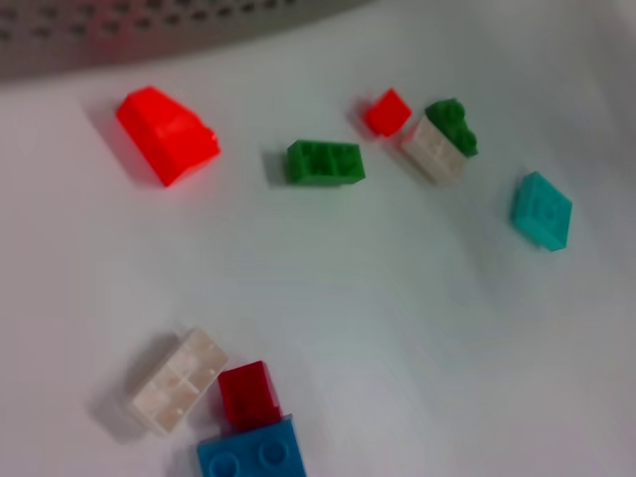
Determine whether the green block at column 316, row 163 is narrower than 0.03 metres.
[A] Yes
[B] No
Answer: A
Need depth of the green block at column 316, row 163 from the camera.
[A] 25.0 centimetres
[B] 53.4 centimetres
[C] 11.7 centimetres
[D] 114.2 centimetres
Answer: A
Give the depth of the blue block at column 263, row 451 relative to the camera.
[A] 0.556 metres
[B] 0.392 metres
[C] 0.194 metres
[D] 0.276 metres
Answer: C
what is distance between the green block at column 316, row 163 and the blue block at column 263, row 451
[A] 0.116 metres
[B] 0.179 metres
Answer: A
